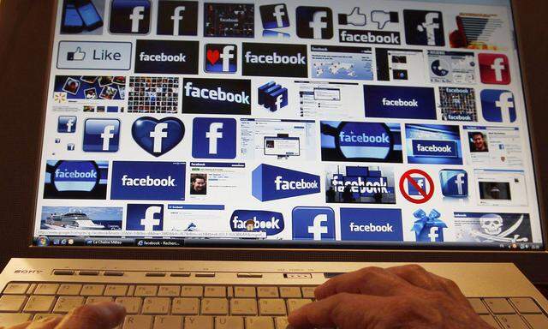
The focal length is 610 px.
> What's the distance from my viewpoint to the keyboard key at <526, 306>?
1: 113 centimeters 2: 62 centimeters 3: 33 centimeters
3
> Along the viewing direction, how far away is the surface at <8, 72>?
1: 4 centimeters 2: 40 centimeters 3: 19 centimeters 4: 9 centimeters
2
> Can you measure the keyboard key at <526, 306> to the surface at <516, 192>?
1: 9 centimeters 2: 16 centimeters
1
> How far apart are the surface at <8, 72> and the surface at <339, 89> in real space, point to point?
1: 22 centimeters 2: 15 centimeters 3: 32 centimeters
1
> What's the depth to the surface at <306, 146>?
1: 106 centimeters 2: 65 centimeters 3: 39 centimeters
3
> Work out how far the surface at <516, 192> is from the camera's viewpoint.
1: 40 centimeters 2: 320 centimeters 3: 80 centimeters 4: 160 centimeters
1
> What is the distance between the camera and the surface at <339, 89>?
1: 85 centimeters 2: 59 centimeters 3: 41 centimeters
3
